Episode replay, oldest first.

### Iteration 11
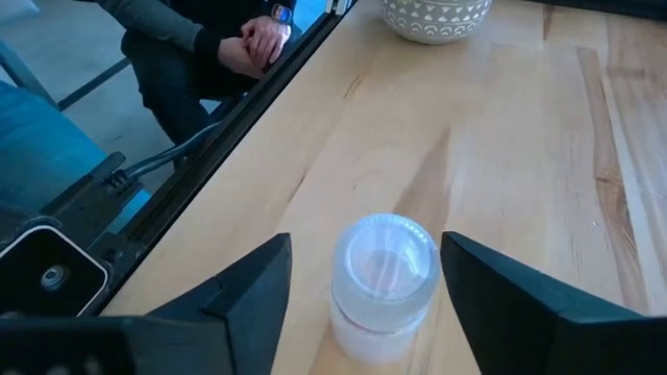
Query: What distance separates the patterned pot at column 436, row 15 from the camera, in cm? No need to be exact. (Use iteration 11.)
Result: Around 26 centimetres.
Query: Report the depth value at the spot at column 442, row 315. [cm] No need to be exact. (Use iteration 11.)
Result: It's about 15 centimetres away.

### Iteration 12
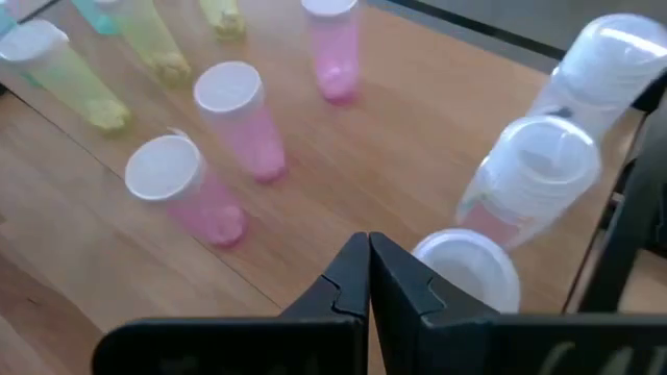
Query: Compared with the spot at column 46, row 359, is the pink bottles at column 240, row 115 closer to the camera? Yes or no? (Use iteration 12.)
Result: Yes
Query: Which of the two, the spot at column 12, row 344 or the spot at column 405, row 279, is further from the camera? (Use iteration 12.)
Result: Looks like the spot at column 12, row 344.
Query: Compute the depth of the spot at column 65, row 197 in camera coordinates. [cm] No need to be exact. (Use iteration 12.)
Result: Somewhere near 36 centimetres.
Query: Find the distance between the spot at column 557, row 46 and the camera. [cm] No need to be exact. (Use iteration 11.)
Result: Close to 30 centimetres.
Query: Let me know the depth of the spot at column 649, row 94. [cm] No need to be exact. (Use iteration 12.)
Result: 18 centimetres, roughly.
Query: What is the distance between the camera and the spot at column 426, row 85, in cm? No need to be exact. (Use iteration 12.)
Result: 21 centimetres from the camera.
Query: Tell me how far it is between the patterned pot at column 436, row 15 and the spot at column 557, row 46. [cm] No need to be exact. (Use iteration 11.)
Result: It comes to 13 centimetres.
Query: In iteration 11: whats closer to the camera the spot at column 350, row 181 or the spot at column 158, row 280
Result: The spot at column 158, row 280 is in front.
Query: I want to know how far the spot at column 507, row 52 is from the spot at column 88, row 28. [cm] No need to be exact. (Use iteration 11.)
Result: approx 256 centimetres
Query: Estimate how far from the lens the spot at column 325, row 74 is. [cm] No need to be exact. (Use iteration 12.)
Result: I'd say 19 centimetres.
